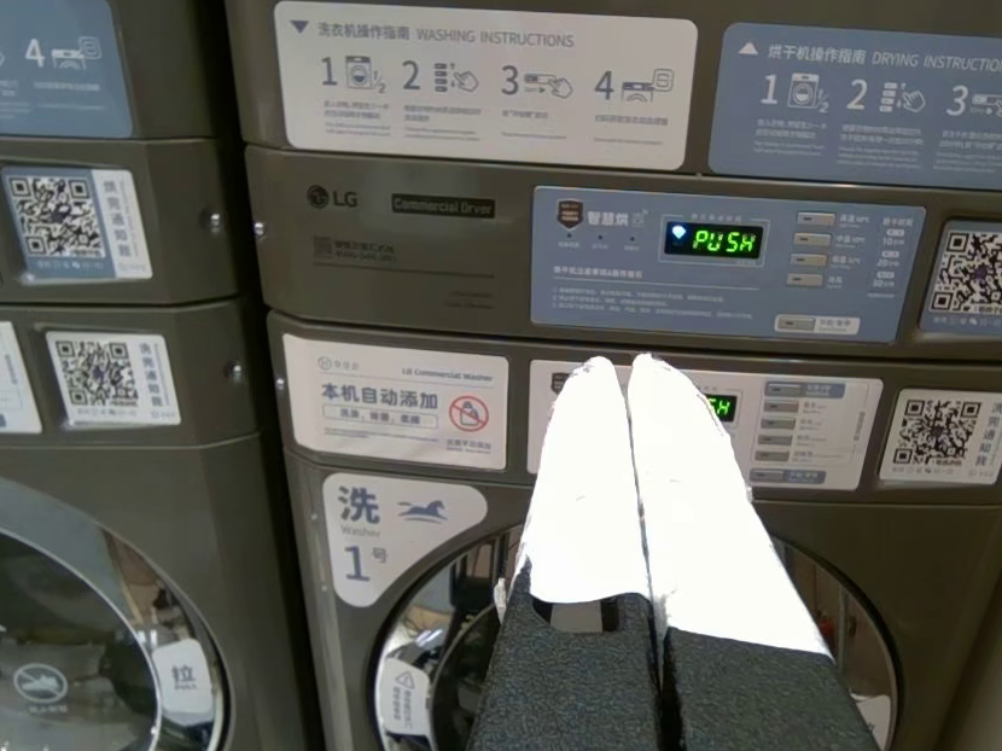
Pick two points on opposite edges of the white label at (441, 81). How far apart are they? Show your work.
True size ~ 28.1 cm
Opposite edges: (281, 73), (689, 95)
Apparent size = sqrt((689 - 281)**2 + (95 - 73)**2) = 409 px
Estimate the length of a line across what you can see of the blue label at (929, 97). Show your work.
True size ~ 9.5 cm
Opposite edges: (924, 185), (933, 35)
Apparent size = sqrt((933 - 924)**2 + (185 - 35)**2) = 150 px
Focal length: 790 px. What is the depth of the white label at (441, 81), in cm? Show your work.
Depth = focal length * true size / apparent size = 790 * 28.1 / 409 = 54.3 cm
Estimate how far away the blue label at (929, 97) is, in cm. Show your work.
Depth = focal length * true size / apparent size = 790 * 9.5 / 150 = 50.0 cm
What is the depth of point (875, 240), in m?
0.57
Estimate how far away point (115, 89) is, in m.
0.57
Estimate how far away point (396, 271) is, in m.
0.60
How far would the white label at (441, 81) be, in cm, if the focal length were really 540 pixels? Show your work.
Depth = focal length * true size / apparent size = 540 * 28.1 / 409 = 37.1 cm
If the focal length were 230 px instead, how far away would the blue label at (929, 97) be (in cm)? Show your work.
Depth = focal length * true size / apparent size = 230 * 9.5 / 150 = 14.6 cm
